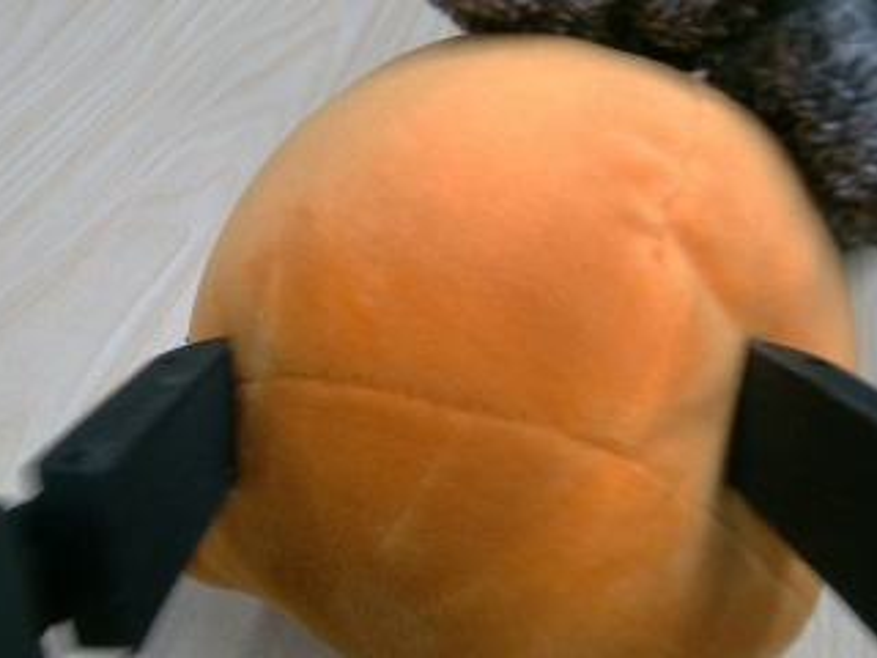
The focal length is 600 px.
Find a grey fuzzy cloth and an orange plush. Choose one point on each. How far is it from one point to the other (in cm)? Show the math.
Grey fuzzy cloth: at (872, 75), depth ≈ 9.0 cm
Orange plush: at (522, 239), depth ≈ 7.7 cm
Gap in the image plane ≈ 6.2 cm
Depth gap = 9.0 - 7.7 = 1.3 cm
Total distance = √(gap in the image plane² + depth gap²) = √(6.2² + 1.3²) = 6.3 cm
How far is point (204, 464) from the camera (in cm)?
7.9
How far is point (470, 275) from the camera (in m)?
0.077
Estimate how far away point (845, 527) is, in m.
0.069
